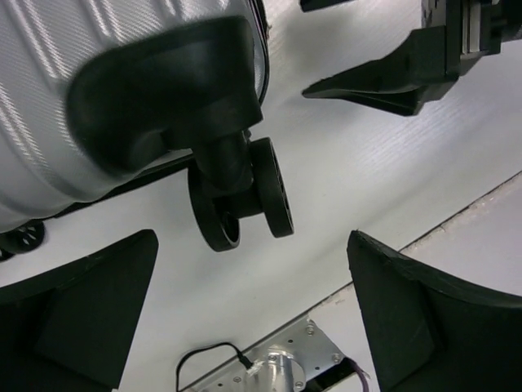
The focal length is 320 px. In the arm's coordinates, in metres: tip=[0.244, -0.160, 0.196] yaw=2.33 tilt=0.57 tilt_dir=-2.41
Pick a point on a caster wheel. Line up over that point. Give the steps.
Caster wheel: at (241, 204)
Spot straight below the gripper: (251, 209)
Offset right in the image ≈ -0.006 m
Offset up in the image ≈ 0.003 m
Image right, in the arm's axes = (cos(yaw), sin(yaw)) = (cos(2.33), sin(2.33)) = (-0.688, 0.725)
Image up, in the arm's axes = (-sin(yaw), cos(yaw)) = (-0.725, -0.688)
Move = offset right × image right + offset up × image up = -0.006 × (-0.688, 0.725) + 0.003 × (-0.725, -0.688) = (0.002, -0.006) m
Goal = tip + move = (0.244, -0.160) + (0.002, -0.006) = (0.246, -0.166) m
Distance to move = √(0.002² + (-0.006)²) = 0.006 m
Lined up to begin with (within 0.02 m)? 0.006 < 0.02, so yes
